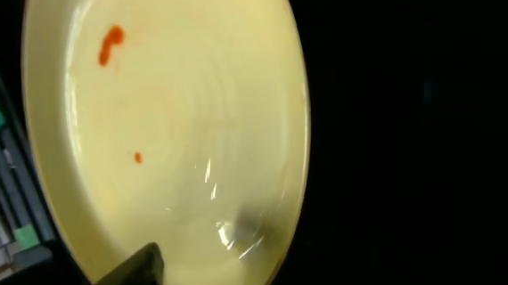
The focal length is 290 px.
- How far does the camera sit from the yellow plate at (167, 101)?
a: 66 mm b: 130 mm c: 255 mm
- b
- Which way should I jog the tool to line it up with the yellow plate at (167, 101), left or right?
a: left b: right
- a
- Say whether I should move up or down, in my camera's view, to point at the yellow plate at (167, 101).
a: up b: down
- a
